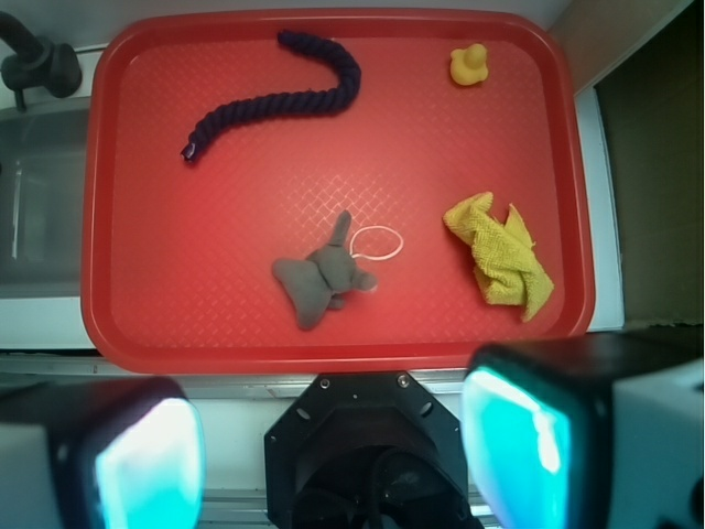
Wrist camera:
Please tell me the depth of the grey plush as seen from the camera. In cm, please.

26.6 cm.

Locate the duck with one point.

(469, 64)

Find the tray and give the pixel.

(329, 352)

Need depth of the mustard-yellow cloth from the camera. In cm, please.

26.7 cm.

